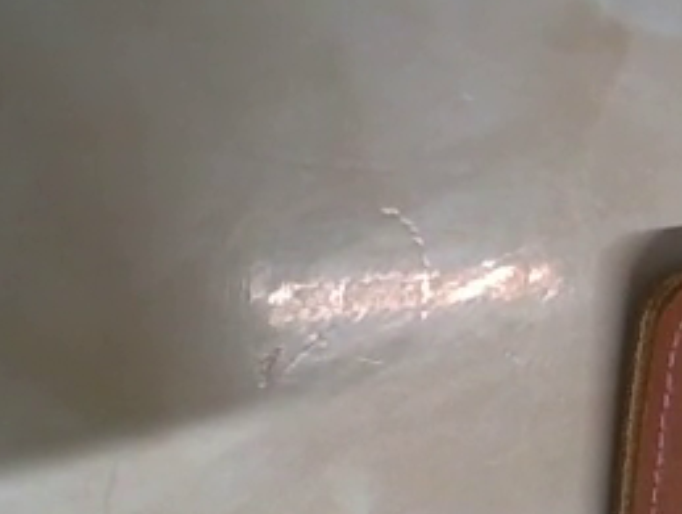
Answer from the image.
depth at the spot at pixel (285,241) (centimeters) ... 10.5
point-to-point distance the spot at pixel (298,420)–the spot at pixel (254,133) (centimeters) ... 3.4
the spot at pixel (406,375) distance from lens (centimeters) ... 11.7
